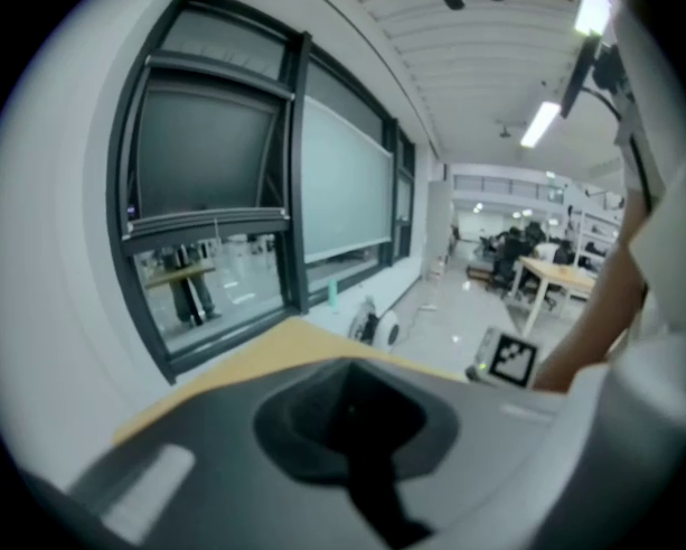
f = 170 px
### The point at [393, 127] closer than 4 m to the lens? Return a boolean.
true

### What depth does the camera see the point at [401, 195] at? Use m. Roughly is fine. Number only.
2.3

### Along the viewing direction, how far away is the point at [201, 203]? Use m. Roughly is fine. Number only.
0.7

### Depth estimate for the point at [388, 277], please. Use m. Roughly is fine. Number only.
2.0

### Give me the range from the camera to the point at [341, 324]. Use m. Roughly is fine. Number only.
1.2

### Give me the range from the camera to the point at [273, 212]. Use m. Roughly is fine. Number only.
0.9

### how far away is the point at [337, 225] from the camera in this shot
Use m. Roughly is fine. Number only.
1.4

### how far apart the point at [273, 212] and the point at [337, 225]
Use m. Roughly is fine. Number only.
0.6

